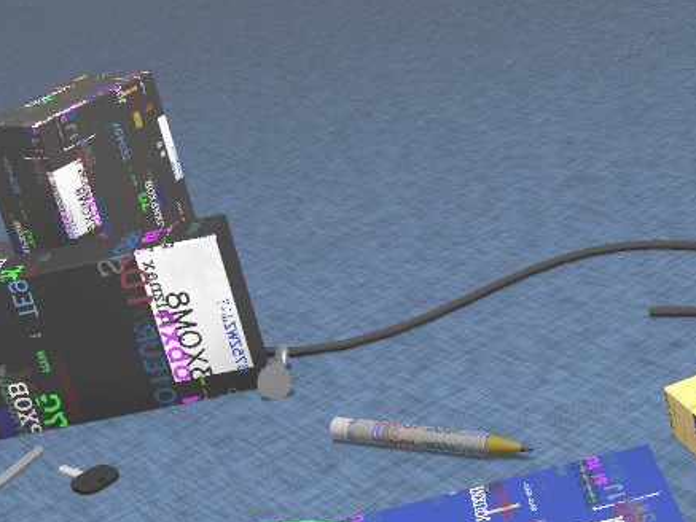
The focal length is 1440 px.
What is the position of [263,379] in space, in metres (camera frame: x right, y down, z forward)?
(-0.046, 0.066, 0.809)

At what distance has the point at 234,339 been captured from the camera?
0.820 meters

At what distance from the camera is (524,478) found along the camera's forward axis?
0.653 metres

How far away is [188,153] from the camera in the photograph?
132.0cm

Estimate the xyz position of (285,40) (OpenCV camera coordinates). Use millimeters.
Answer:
(-71, -254, 1663)

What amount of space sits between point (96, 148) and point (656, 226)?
1.146 ft

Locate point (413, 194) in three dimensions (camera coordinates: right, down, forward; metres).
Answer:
(0.049, -0.049, 1.071)

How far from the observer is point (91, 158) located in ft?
2.819

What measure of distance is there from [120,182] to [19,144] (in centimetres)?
6.4

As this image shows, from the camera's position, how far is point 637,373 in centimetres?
73.6

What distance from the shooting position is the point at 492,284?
871 mm

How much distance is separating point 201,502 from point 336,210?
39.0 cm

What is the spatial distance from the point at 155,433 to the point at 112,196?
0.151 metres

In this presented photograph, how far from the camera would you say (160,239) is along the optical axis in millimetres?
815

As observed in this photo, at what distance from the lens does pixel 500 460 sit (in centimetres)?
69.1

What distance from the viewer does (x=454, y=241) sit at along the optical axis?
0.966 m
